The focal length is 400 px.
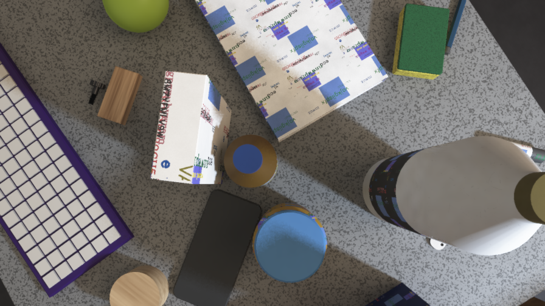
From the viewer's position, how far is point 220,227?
1.708 feet

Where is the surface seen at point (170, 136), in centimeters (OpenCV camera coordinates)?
(-9.2, -1.4, 35.9)

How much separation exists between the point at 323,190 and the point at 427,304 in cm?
18.1

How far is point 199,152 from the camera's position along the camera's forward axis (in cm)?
37.1

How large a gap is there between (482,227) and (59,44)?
557 mm

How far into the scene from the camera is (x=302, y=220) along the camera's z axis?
0.42 metres

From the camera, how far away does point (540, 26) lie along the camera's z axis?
1.31m

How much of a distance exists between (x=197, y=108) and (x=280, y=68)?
19.0cm

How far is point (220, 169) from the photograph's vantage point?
50.3 centimetres

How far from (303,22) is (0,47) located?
41.2cm

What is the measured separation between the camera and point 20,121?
52.9 cm

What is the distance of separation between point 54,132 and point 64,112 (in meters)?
0.03

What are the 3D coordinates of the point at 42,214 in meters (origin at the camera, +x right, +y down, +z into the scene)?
(-0.298, 0.080, 0.519)

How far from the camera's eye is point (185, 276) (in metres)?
0.52

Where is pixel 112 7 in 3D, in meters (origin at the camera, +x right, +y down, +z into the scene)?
(-0.194, -0.177, 0.488)

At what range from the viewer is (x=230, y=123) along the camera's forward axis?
0.54 metres

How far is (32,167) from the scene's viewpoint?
1.718 ft

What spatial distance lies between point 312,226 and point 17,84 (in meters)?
0.43
